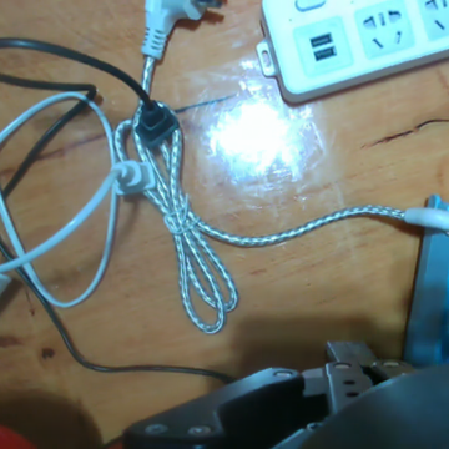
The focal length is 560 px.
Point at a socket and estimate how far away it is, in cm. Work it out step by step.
Location: (382, 19)
Edges: (359, 36), (408, 21)
Apparent size = √((408 - 359)² + (36 - 21)²) = 51 px
Physical size ≈ 3.3 cm
Depth = focal length · physical size / apparent size = 560 · 3.3 / 51 = 36.2 cm
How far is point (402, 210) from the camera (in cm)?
37.8
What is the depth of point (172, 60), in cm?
40.4
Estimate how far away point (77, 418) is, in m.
0.411
